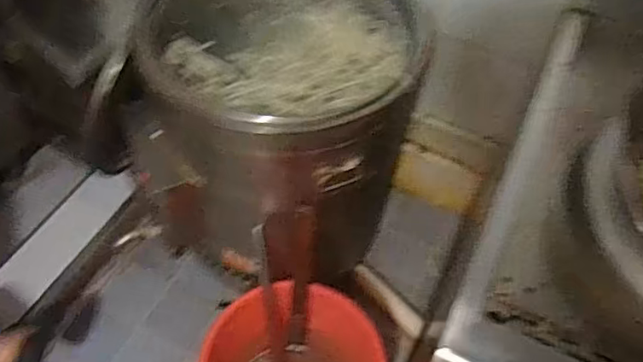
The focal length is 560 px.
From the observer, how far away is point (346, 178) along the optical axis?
39.42 inches

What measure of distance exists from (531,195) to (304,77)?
42.9 centimetres

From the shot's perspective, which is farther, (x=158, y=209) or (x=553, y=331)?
(x=158, y=209)

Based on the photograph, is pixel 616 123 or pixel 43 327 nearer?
pixel 616 123

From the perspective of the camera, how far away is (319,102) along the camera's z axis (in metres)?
0.973

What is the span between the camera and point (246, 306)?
123.2 cm

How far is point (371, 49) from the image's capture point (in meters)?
1.060

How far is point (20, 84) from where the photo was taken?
1.409 m

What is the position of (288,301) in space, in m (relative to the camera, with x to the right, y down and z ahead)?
(-0.069, 0.250, 1.172)

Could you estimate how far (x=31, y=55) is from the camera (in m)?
1.388

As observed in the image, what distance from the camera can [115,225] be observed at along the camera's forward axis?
4.571 feet

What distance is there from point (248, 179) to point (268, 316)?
303 mm

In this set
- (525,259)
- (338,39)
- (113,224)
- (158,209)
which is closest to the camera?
(525,259)

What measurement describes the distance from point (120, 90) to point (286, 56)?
361 mm

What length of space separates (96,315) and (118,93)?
569 mm

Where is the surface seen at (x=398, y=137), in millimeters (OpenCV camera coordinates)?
(205, -117, 1514)

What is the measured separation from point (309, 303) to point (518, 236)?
533mm

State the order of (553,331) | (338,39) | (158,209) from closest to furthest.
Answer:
(553,331), (338,39), (158,209)

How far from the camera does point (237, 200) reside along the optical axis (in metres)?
1.284

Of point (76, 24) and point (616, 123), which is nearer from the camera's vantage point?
point (616, 123)

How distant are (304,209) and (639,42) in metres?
0.675

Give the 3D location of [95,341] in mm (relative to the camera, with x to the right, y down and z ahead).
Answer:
(-542, 382, 1336)

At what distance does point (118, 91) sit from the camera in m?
1.134
